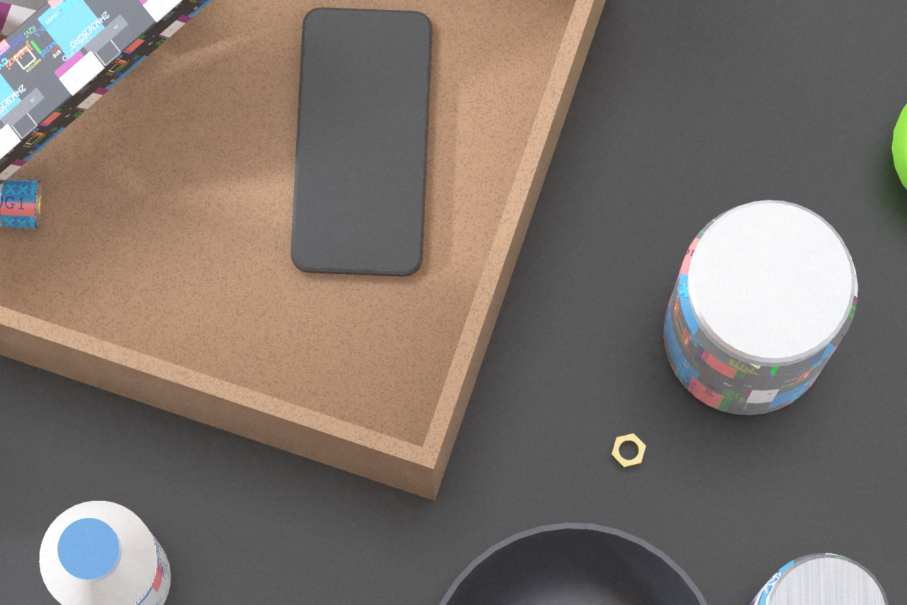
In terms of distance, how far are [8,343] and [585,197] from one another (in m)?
0.318

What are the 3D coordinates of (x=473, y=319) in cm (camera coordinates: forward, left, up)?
(160.9, -1.0, -0.9)

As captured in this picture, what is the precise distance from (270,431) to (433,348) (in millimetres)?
112

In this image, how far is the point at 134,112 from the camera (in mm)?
1750

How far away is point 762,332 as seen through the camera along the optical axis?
1.579 meters

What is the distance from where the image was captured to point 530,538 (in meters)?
1.654

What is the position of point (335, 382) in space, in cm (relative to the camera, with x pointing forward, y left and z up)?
(172.2, 6.2, -4.2)

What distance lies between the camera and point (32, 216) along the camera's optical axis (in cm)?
171.6

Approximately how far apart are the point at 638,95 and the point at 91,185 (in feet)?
0.977

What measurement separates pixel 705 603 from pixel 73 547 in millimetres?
320

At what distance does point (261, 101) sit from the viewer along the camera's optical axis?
5.745ft

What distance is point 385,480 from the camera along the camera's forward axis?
1701mm

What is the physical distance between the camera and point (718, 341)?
1.580m

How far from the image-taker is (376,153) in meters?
1.737
